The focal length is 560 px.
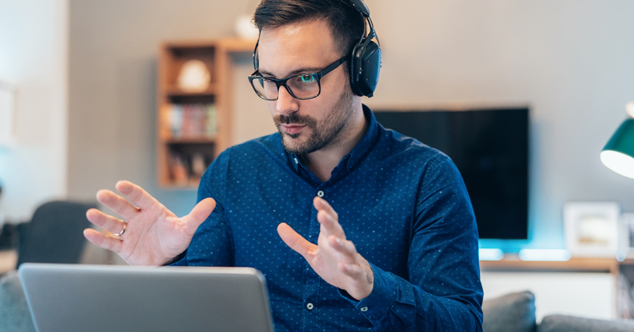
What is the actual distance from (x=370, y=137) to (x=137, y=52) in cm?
305

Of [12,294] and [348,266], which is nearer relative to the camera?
[348,266]

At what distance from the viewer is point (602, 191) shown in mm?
3459

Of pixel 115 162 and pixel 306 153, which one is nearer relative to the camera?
pixel 306 153

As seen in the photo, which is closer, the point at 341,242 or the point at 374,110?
the point at 341,242

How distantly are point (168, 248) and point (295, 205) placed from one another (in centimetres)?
36

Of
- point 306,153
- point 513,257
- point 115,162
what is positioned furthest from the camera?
point 115,162

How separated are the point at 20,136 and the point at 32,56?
565mm

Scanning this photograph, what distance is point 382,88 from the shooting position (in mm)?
3707

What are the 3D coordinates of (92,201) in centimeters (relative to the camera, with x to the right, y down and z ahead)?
(-108, 17, 267)

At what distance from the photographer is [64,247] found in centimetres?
259

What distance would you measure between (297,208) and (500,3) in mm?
2808

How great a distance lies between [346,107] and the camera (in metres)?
1.33

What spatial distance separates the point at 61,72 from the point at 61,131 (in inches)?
16.9

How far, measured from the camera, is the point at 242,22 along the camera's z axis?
11.9ft

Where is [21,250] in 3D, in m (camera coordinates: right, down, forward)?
(-1.33, 0.38, 2.50)

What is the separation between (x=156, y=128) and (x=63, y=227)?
144 cm

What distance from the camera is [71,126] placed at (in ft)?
13.3

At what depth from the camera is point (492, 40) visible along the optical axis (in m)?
3.59

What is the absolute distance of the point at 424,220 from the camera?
48.0 inches

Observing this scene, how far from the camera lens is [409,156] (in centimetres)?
132

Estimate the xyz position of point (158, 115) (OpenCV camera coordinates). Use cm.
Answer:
(-104, -33, 366)

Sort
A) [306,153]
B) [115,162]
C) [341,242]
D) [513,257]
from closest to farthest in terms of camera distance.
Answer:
[341,242], [306,153], [513,257], [115,162]
